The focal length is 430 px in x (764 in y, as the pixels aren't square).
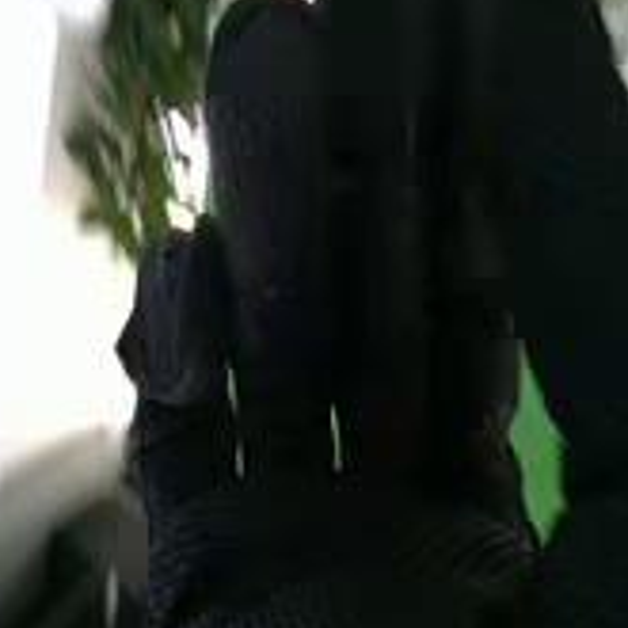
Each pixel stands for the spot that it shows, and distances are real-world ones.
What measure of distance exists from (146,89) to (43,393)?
127.6 centimetres

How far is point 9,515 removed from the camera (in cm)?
277.8

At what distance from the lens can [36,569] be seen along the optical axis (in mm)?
2958

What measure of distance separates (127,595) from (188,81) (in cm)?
187.1

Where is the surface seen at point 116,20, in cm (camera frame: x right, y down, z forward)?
(-109.2, -91.3, 237.6)

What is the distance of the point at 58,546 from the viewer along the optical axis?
3106mm

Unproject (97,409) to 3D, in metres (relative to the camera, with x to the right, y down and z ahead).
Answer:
(-1.461, 0.358, 2.990)

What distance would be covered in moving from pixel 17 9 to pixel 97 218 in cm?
74.9

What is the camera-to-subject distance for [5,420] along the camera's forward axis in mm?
2688

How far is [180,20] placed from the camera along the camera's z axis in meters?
2.518

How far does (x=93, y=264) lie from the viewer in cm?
284.6

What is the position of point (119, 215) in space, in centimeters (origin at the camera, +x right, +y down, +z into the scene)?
(-123.1, -35.7, 277.5)

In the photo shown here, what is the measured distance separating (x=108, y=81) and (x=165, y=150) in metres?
0.378

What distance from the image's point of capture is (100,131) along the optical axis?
254.2cm

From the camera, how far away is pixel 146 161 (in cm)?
270.0

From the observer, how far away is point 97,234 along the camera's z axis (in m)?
2.783
